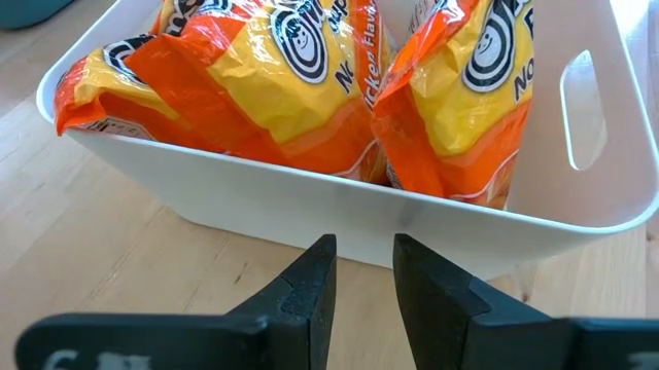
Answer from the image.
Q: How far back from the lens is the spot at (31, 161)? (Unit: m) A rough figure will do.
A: approx. 0.20 meters
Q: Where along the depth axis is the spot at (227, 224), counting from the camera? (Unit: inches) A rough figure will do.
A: approx. 6 inches
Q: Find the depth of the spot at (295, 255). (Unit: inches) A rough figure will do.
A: approx. 7 inches
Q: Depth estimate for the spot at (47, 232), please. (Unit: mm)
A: approx. 174 millimeters
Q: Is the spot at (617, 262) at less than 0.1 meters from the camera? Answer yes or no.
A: no
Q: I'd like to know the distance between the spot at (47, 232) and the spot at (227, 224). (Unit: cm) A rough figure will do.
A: approx. 10 centimeters
